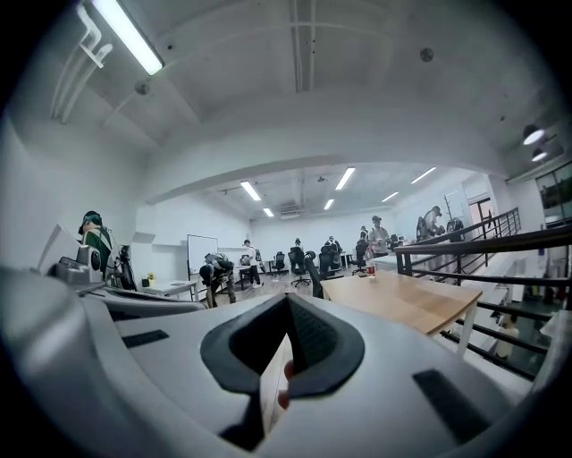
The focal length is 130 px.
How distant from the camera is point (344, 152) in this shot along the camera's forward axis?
1.40 metres

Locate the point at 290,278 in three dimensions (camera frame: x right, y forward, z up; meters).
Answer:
(0.056, 5.147, -2.025)

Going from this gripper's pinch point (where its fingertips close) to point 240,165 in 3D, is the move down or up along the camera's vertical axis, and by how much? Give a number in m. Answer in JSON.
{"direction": "up", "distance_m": 0.792}

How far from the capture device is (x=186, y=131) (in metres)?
1.51

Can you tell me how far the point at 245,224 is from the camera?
19.814ft

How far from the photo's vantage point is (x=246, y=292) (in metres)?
3.77

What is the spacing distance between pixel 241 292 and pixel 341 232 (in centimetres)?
443.3

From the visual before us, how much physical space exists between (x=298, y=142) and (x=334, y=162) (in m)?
0.52

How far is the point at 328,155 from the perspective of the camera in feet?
4.62

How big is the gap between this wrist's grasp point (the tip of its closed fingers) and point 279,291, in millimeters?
4003

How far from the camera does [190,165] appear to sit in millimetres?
1511

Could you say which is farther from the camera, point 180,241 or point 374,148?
point 180,241

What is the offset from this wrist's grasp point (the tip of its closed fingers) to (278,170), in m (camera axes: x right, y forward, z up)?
(-0.121, 1.507, 0.768)

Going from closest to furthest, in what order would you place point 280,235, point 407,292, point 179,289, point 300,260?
point 407,292 < point 179,289 < point 300,260 < point 280,235

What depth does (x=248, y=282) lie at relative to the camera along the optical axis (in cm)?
498.1

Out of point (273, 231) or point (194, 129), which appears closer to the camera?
point (194, 129)

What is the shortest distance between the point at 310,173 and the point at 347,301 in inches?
147.72

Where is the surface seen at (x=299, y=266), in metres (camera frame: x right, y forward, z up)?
(0.345, 4.053, -1.189)

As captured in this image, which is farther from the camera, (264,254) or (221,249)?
(264,254)

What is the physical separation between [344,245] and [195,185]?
17.926 feet

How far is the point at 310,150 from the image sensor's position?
1.42 metres

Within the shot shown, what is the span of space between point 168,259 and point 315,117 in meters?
3.54

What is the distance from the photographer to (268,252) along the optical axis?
5.62m

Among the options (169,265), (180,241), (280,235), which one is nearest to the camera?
(169,265)

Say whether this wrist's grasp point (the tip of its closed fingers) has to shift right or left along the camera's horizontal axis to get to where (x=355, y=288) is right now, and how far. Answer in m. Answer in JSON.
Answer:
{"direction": "right", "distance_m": 0.598}

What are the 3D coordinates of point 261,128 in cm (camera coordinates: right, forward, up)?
(-34.0, 145.0, 123.8)

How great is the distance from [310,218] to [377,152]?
4.23 m
